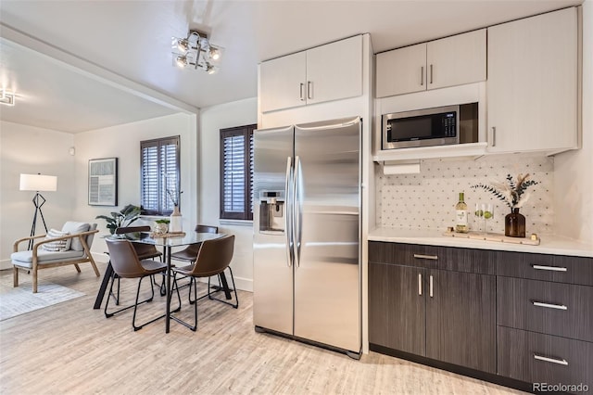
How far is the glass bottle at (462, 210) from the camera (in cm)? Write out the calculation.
Edge pixels: (462, 192), (462, 232)
Physical span ≈ 33.9 cm
Apparent span = 232 - 192 = 40 px
Focal length ≈ 270 px
Depth = focal length · physical span / apparent span = 270 · 33.9 / 40 = 228.8 cm
